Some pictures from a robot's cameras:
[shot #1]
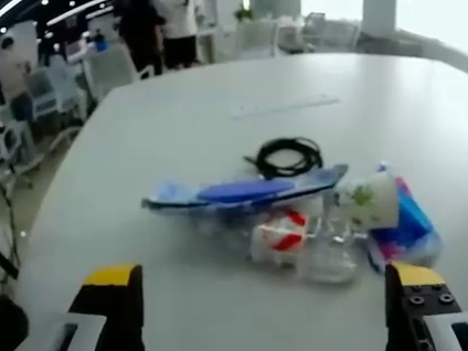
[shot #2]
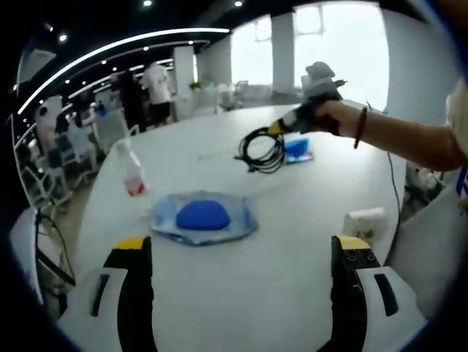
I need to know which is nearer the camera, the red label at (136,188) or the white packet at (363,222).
white packet
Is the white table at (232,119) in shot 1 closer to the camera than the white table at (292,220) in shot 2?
No
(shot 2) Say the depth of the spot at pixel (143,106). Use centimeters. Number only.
200.1
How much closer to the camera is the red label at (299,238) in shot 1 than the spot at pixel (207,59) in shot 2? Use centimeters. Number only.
457.4
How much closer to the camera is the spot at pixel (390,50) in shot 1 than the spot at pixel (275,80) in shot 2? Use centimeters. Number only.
105.4
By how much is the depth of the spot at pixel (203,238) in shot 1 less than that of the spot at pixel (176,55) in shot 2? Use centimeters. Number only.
367.4
